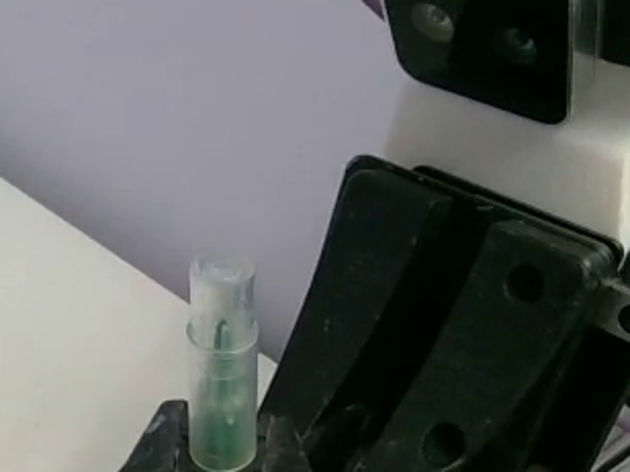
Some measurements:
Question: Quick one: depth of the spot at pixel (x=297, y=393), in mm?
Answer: The depth is 160 mm.

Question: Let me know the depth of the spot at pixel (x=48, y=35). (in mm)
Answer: Estimated at 748 mm.

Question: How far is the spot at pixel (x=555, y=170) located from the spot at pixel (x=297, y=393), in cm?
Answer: That's roughly 6.9 cm.

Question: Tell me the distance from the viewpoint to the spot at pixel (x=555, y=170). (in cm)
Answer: Roughly 16.8 cm.

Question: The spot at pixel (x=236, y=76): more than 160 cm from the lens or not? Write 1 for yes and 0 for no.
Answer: 0

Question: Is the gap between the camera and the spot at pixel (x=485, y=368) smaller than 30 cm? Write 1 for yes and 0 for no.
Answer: 1

